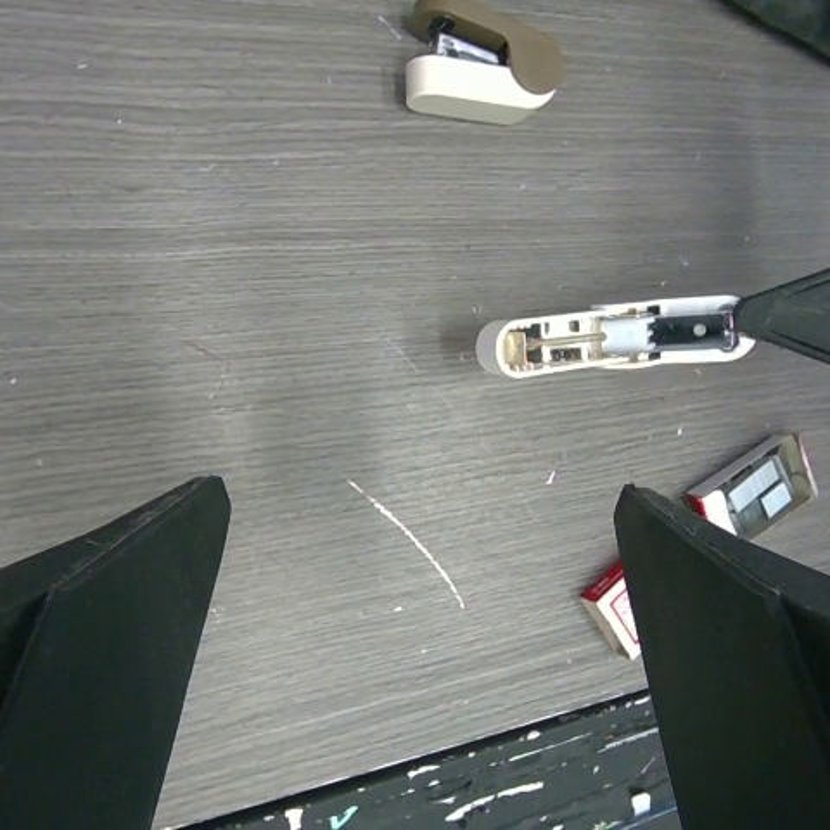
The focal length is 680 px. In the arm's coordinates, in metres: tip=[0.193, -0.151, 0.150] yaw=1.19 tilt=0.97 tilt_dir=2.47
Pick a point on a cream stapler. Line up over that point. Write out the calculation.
Cream stapler: pixel (491, 70)
Going straight down, the gripper lands at: (294, 467)
Error right in the picture ≈ 0.072 m
Error up in the picture ≈ 0.164 m
Picture right, in the arm's axes = (cos(yaw), sin(yaw)) = (cos(1.19), sin(1.19)) = (0.372, 0.928)
Picture up, in the arm's axes = (-sin(yaw), cos(yaw)) = (-0.928, 0.372)
Move = error right × picture right + error up × picture up = 0.072 × (0.372, 0.928) + 0.164 × (-0.928, 0.372) = (-0.125, 0.128) m
New position = tip + move = (0.193, -0.151) + (-0.125, 0.128) = (0.068, -0.023) m
Distance to move = √((-0.125)² + 0.128²) = 0.179 m
Lined up already (within 0.02 m)? 0.179 ≥ 0.02, so no
